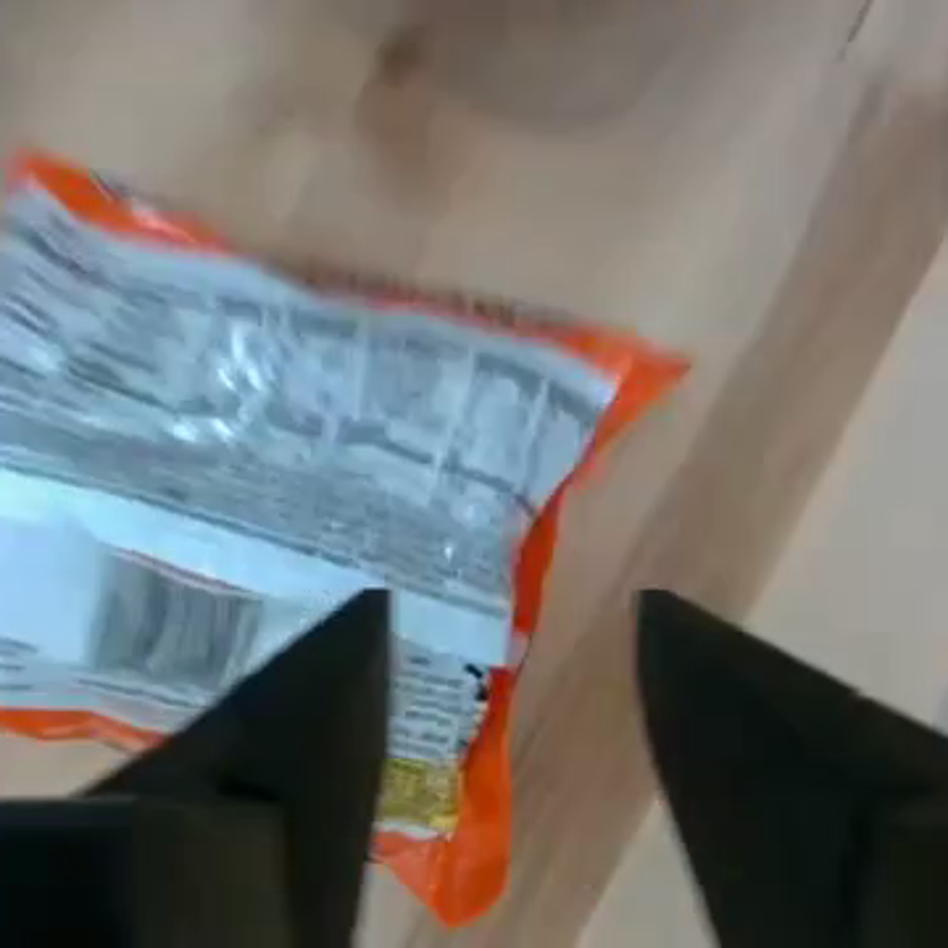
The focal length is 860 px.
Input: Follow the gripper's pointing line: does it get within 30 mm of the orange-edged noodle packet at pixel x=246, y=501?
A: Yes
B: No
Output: B
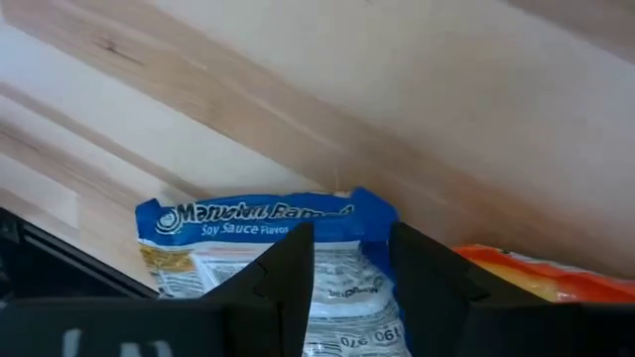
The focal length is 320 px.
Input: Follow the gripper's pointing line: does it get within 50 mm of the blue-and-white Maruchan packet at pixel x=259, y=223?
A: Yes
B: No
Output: A
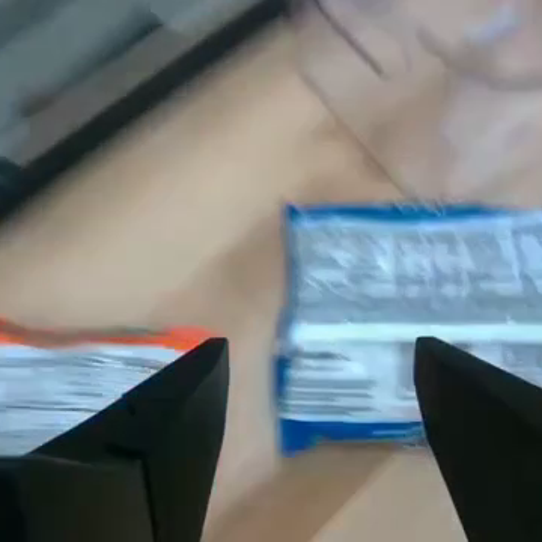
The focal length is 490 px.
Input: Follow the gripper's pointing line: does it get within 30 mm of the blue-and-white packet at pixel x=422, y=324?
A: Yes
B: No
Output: B
